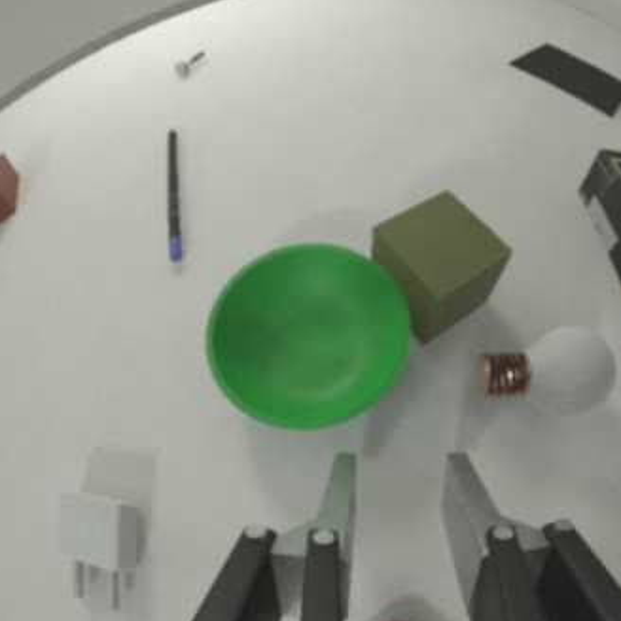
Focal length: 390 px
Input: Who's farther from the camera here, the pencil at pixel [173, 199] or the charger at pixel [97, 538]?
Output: That would be the pencil.
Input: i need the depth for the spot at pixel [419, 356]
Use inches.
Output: Estimated at 6.2 in.
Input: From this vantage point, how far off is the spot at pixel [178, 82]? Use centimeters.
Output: About 30.5 cm from the camera.
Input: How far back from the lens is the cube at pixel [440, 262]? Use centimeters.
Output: Approximately 13.4 cm.
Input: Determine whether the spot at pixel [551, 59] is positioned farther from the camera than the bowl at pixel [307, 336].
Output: Yes
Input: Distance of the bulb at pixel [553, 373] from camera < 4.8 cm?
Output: No
